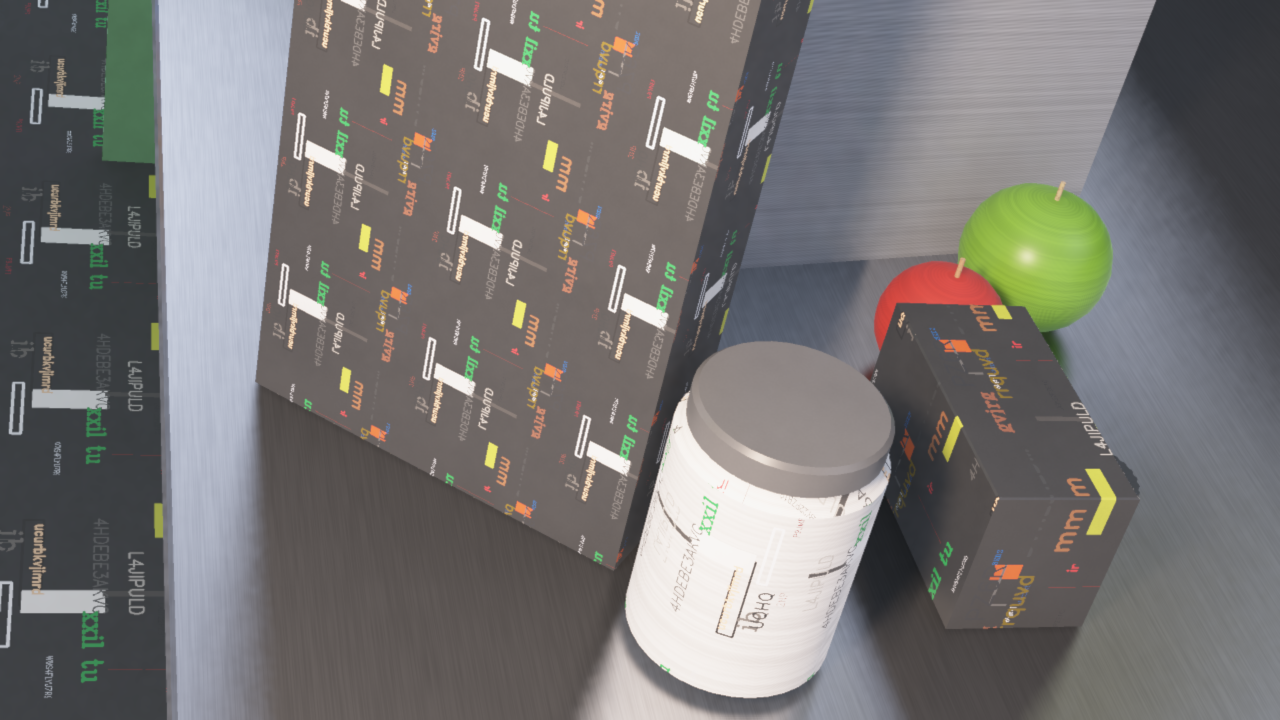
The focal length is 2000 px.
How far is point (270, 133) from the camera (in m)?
1.046
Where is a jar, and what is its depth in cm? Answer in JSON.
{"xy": [759, 518], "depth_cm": 72.5}
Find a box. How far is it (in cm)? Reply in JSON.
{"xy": [997, 468], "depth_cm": 81.4}
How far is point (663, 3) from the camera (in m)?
0.692
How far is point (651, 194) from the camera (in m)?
0.732
